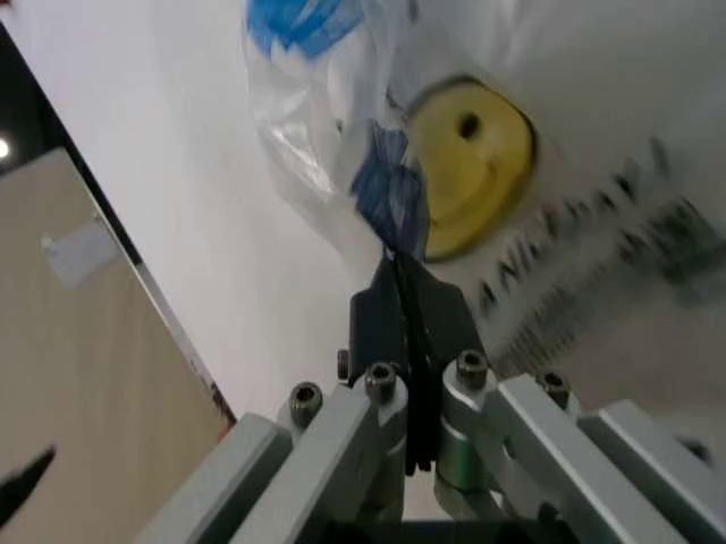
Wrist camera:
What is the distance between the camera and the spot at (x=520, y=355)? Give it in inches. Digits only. 12.7
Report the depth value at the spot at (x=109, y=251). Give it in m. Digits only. 2.103
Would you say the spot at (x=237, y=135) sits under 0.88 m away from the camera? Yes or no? Yes
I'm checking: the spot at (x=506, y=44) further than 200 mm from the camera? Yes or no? Yes
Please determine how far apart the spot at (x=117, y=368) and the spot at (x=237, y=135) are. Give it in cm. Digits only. 189.2
